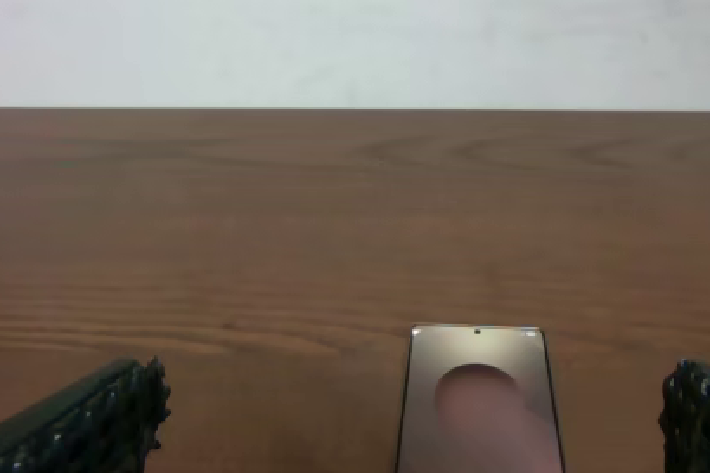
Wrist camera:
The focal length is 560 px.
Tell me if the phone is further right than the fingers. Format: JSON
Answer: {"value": true}
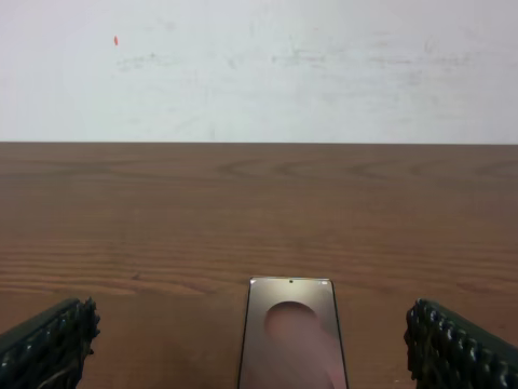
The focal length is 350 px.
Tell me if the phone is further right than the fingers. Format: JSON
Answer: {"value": true}
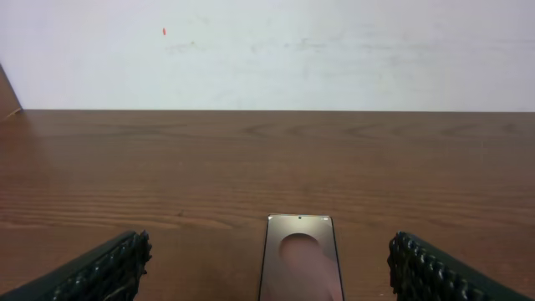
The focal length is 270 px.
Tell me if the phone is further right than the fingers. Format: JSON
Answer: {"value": true}
